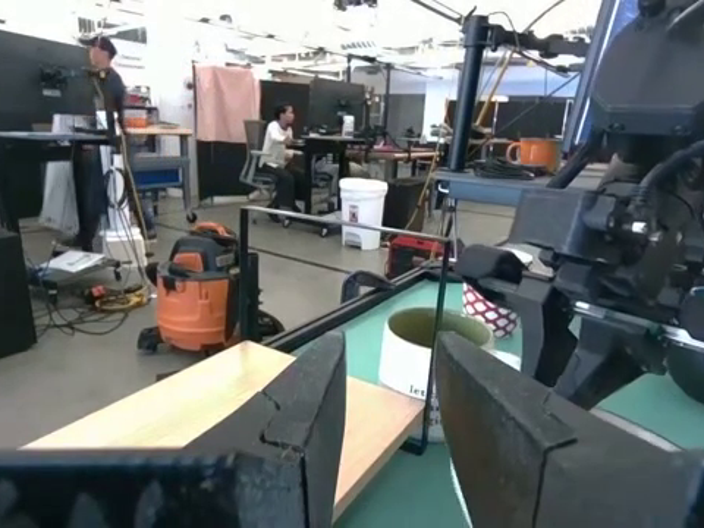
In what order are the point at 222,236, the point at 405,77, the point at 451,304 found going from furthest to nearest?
1. the point at 405,77
2. the point at 222,236
3. the point at 451,304

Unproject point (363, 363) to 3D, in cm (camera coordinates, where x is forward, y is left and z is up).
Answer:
(52.8, -1.2, -11.0)

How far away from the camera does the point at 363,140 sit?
4.55m

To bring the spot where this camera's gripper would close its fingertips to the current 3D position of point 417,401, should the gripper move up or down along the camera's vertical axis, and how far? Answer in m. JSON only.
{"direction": "down", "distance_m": 0.090}

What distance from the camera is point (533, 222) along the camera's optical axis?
259 millimetres

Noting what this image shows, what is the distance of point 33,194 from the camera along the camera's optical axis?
2.94 metres

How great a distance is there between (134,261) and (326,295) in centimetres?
118.7

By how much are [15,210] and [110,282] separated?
0.65 meters

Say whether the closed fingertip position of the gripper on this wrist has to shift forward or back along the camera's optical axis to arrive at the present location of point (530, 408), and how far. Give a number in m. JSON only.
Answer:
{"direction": "back", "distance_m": 0.041}

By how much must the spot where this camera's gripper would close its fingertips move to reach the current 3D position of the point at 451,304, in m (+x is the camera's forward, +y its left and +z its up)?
(0.591, -0.136, -0.039)

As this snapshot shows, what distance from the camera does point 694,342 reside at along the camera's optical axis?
0.22 meters

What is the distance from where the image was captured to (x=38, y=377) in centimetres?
195.0

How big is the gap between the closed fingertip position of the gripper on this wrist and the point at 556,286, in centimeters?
20.5

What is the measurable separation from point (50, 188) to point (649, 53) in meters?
3.27

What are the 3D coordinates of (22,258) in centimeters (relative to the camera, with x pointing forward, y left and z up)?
(210.6, 148.1, 2.3)

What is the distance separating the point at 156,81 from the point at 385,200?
8.351 ft

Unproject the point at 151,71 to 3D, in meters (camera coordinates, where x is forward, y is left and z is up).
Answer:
(4.503, 1.910, 1.839)

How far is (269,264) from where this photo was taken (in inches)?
137.45

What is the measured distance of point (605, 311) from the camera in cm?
26.0

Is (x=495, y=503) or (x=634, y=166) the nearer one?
(x=495, y=503)

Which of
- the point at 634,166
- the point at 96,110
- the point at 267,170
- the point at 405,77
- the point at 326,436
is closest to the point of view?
the point at 326,436

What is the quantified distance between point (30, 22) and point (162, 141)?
132.8cm

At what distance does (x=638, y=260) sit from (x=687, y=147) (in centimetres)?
6.1

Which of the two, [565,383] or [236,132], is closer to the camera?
[565,383]

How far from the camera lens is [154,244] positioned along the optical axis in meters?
3.45

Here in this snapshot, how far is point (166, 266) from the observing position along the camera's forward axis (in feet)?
6.79
